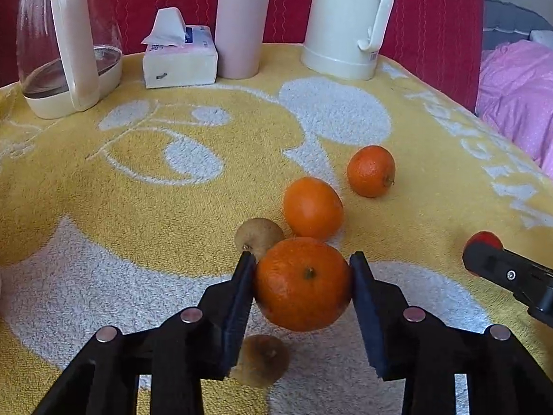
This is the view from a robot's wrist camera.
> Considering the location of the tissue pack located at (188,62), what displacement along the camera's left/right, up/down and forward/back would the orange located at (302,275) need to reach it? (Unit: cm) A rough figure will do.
14 centimeters left, 18 centimeters up, 22 centimeters forward
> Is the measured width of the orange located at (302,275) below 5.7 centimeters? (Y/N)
Y
